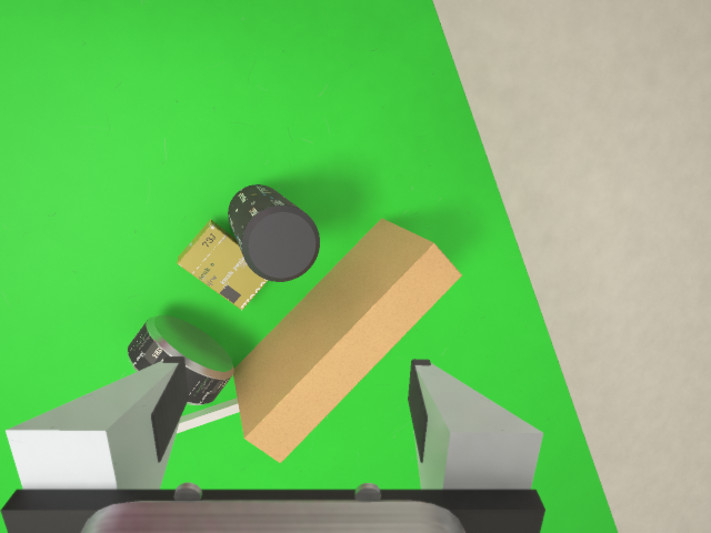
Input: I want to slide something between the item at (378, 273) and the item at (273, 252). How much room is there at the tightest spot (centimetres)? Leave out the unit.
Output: 6.4
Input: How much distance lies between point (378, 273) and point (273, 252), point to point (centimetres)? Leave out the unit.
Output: 11.4
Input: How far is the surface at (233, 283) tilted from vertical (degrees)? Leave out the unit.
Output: 90
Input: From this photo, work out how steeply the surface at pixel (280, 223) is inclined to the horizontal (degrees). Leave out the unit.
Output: 0
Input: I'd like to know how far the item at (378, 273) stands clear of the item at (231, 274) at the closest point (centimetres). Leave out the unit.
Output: 4.4
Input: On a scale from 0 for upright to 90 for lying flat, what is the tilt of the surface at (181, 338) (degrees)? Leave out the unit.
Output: 0
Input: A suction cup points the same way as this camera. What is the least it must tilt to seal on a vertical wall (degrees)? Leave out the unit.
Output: 66
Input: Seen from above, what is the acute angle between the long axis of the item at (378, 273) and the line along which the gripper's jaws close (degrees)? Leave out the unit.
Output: 44
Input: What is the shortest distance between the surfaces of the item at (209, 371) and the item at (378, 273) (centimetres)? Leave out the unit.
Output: 1.5
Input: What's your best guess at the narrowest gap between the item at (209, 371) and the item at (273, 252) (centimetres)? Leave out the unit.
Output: 9.2
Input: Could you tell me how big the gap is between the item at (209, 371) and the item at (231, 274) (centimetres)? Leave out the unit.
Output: 4.1
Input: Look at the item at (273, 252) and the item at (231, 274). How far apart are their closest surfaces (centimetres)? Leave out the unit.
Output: 0.4
